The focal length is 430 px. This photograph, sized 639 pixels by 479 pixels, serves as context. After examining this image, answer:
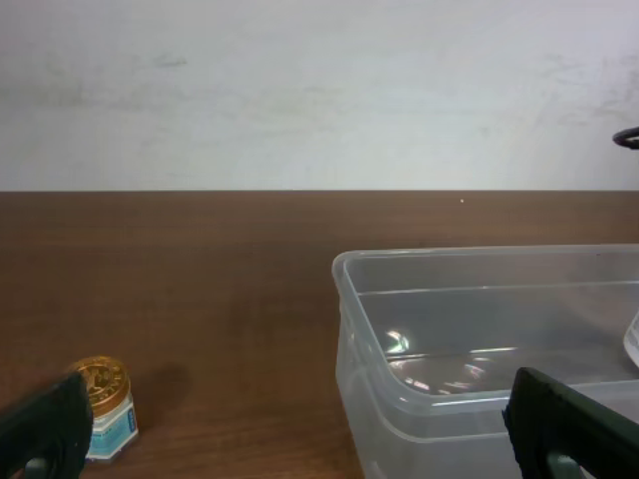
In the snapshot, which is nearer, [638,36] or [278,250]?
[278,250]

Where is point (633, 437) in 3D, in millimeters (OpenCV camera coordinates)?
(46, 29, 65)

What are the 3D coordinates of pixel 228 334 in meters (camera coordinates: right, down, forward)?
(-0.077, 0.080, 0.359)

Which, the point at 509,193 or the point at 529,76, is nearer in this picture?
the point at 529,76

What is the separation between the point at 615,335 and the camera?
1.255 ft

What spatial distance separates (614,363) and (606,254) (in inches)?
4.10

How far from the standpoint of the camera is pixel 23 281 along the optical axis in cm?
39.3

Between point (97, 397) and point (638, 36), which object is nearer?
point (97, 397)

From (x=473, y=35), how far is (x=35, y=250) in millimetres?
604

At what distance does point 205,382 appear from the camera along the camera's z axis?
0.313 metres

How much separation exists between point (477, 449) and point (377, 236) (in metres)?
0.342

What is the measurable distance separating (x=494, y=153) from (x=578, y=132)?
0.481 feet

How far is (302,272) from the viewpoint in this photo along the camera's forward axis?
454 mm

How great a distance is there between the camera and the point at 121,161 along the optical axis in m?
0.565

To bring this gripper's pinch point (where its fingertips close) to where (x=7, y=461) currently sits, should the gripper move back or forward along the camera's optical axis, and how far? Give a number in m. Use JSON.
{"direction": "back", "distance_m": 0.028}

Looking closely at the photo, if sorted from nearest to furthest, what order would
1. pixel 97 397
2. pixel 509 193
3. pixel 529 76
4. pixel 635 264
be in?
pixel 97 397
pixel 635 264
pixel 529 76
pixel 509 193

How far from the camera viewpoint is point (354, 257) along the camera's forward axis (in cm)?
28.9

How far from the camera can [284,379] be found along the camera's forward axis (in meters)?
0.323

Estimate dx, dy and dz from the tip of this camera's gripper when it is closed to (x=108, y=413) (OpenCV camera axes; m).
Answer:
(-0.114, 0.064, 0.142)

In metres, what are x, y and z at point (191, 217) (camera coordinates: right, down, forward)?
(-0.161, -0.027, 0.535)

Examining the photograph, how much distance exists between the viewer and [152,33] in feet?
1.659

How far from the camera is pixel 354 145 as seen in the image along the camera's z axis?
628mm

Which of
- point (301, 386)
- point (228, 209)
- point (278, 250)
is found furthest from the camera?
point (228, 209)

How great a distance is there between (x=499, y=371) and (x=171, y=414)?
25.3 centimetres

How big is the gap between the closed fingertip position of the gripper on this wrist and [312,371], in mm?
247

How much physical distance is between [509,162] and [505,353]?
0.425m

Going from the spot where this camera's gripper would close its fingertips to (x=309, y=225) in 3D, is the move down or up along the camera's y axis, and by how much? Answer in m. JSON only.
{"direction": "up", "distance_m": 0.051}
